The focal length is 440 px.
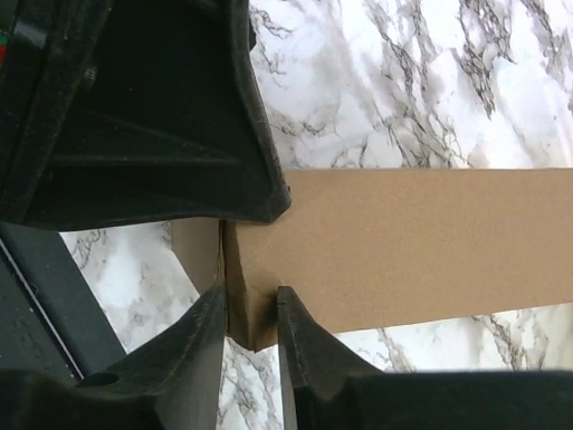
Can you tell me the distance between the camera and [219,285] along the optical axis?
0.158 metres

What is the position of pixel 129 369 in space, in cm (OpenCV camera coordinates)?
(-2.9, 2.8, 7.8)

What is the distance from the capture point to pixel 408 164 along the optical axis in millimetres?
391

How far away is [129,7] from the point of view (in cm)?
7.5

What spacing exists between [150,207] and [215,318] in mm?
38

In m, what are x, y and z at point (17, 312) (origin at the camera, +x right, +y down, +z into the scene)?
(-0.187, 0.067, 0.291)

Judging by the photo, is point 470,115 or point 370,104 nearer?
point 370,104

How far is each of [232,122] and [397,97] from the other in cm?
30.8

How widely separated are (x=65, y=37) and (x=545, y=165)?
48.3 cm

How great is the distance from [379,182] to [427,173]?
0.022 meters

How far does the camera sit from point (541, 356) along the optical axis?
0.468 m

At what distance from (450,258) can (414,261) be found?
17 mm

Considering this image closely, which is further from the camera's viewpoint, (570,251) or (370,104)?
(370,104)

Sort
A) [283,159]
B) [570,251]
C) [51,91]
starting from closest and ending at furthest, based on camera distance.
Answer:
[51,91] < [570,251] < [283,159]

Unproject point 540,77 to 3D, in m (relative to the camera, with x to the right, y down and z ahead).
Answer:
(0.244, -0.132, 0.436)

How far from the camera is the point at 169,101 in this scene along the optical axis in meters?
0.094

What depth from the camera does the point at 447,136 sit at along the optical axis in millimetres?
403

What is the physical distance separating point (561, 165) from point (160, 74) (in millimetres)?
477

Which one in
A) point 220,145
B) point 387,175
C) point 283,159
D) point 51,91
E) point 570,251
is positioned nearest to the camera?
point 51,91

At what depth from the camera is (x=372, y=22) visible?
0.369 m

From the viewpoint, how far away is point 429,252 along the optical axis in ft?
0.567

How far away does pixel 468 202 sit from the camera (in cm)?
18.1

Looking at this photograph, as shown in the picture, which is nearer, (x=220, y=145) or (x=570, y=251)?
(x=220, y=145)
